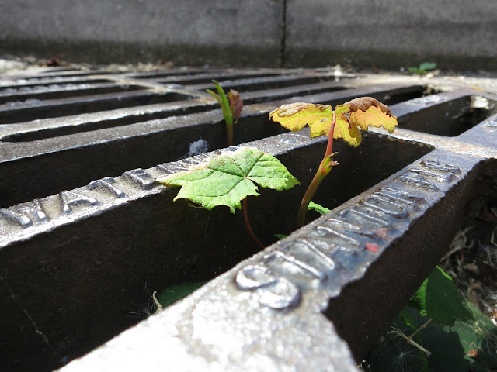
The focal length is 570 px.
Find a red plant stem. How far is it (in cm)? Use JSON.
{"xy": [318, 176], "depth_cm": 23.7}
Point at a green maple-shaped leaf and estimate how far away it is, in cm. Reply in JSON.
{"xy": [230, 178], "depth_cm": 23.7}
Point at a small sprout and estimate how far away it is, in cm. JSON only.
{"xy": [228, 108], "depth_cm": 33.7}
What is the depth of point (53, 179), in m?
0.291
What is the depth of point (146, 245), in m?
0.240
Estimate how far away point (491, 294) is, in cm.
35.4
